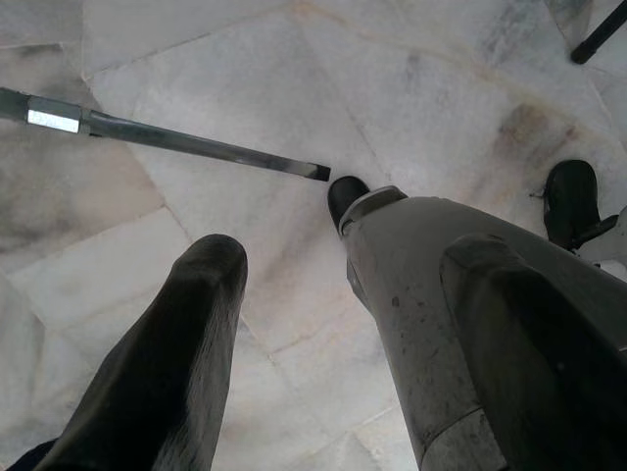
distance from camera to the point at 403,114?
570 millimetres
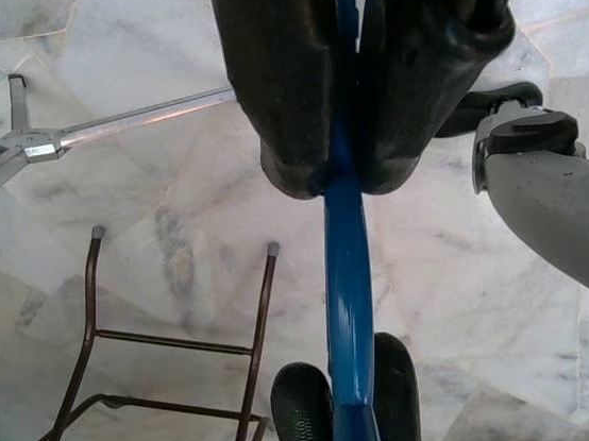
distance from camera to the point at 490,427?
1128 millimetres
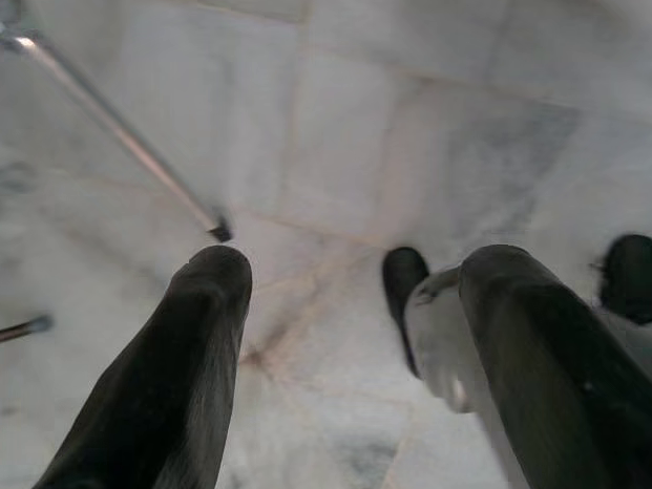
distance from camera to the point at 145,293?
629 millimetres
